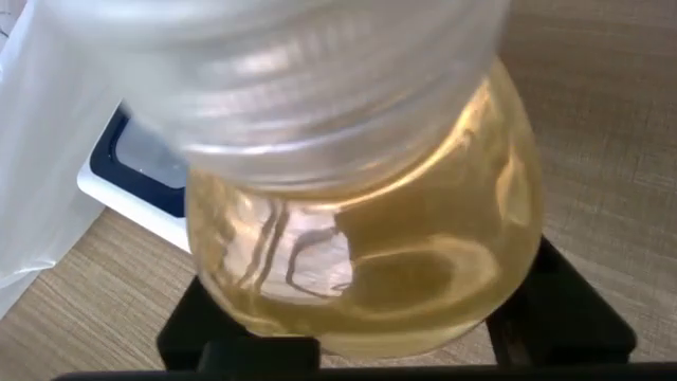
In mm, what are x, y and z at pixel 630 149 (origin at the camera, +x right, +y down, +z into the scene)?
(177, -24, 205)

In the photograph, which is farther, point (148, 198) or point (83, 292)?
point (83, 292)

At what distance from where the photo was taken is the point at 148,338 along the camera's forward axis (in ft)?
0.693

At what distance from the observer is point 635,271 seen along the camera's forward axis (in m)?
0.175

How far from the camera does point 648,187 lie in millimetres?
193

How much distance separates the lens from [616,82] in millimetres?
228

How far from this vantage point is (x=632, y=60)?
0.233 meters

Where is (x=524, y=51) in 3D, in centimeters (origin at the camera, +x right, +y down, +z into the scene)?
(13.9, -10.2, 25.4)

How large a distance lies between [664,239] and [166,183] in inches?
10.42

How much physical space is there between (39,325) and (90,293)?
4.0 cm

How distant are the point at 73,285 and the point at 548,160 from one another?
32.7 centimetres

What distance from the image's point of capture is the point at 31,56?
0.177 meters

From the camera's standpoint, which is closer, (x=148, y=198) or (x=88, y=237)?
(x=148, y=198)

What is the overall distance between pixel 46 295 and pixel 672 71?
45.0 cm

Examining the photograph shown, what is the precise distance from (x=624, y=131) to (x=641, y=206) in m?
0.051

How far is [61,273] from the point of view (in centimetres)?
24.3

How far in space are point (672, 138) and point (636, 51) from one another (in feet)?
0.239

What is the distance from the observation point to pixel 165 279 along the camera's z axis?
22.7 centimetres

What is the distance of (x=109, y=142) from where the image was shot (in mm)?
195

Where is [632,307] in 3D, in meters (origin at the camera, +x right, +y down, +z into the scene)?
(0.146, 0.058, 0.168)
